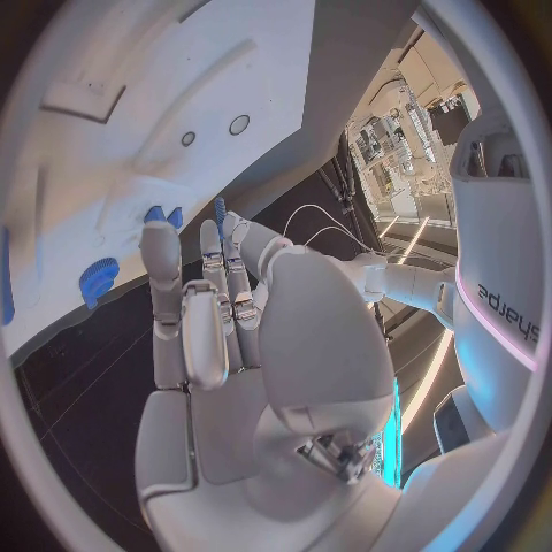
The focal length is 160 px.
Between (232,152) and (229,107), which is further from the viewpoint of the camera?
(232,152)

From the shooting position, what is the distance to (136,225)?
5.28 inches

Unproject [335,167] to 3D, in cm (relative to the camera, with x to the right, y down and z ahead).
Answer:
(30.6, -40.7, 62.7)

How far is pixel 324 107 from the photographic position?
0.169 meters

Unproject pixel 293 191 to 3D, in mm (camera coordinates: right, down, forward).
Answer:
(101, -288, 625)

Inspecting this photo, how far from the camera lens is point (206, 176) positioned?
0.166 metres

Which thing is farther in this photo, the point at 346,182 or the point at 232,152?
the point at 346,182

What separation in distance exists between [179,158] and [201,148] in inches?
0.86

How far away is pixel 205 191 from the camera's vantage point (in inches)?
7.75

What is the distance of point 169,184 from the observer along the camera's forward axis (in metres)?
0.127

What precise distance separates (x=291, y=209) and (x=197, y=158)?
56.3cm

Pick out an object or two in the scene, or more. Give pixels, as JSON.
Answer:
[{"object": "gear", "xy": [98, 280]}]

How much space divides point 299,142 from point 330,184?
0.428 m

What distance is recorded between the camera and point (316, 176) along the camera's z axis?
0.605 meters

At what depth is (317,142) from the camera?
288mm

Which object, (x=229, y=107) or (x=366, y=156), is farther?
(x=366, y=156)

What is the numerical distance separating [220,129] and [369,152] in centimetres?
391.6

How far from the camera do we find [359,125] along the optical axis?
2331mm
